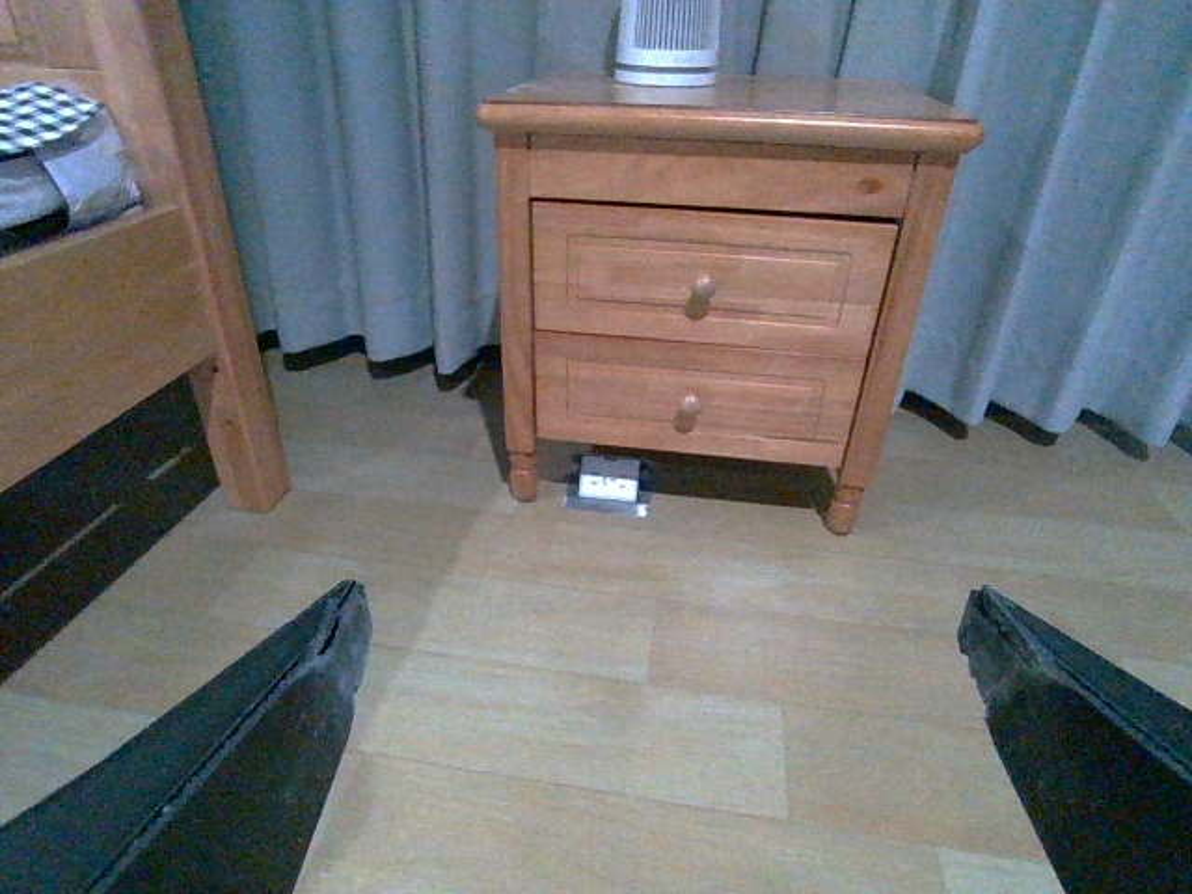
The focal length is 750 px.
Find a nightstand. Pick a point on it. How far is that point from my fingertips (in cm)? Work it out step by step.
Where the fingertips would meet: at (660, 614), depth ≈ 10.2 cm
Nightstand: at (717, 246), depth ≈ 76.3 cm
Forward = object depth − fingertip depth = 76.3 − 10.2 = 66.1 cm
Right of the fingertips ≈ 11.7 cm
Down from the fingertips ≈ -23.8 cm
Total distance = √(forward² + right² + down²) = √(66.1² + 11.7² + (-23.8)²) = 71.2 cm
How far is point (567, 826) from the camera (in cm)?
60.6
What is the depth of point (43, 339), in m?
0.596
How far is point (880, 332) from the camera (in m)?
0.762
